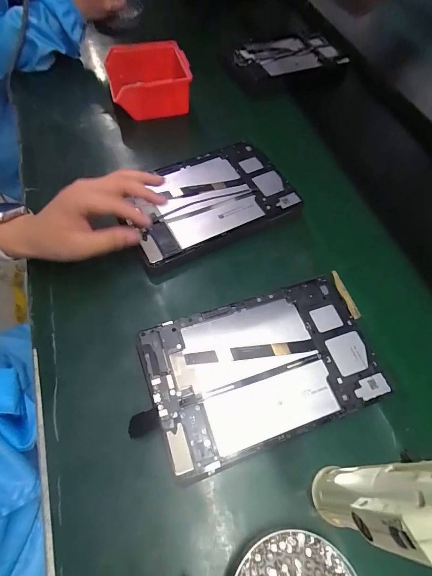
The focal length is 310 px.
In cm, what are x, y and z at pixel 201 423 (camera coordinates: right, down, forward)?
(-1.4, 13.1, 30.5)

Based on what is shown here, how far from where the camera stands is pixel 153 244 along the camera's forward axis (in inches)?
15.58

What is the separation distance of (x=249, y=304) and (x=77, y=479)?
0.815 feet

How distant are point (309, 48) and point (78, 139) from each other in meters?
0.515

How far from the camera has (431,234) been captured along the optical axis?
0.917m

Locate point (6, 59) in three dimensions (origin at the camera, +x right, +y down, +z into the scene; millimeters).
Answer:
(-364, -397, 538)

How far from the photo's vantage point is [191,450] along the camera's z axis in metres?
0.293

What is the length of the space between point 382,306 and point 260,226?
2.692 feet

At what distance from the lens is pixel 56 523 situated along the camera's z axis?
0.930 feet

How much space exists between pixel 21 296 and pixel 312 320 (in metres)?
1.089

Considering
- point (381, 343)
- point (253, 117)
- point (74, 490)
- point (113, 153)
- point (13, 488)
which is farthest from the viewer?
point (381, 343)

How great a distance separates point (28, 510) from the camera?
0.337 m

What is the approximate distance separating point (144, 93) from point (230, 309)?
0.397m

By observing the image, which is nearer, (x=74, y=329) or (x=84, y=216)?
(x=84, y=216)

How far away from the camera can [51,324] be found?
36.4 cm

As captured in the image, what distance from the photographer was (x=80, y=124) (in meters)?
0.529

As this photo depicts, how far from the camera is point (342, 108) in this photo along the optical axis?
0.705 m

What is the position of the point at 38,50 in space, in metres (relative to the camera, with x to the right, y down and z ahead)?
(-0.310, -0.415, 0.540)

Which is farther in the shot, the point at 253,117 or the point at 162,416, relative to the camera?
the point at 253,117

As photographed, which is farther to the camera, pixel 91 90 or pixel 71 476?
pixel 91 90

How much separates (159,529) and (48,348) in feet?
0.709

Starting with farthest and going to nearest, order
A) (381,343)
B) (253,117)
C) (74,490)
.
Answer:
(381,343) > (253,117) > (74,490)

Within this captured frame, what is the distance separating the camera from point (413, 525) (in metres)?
0.118
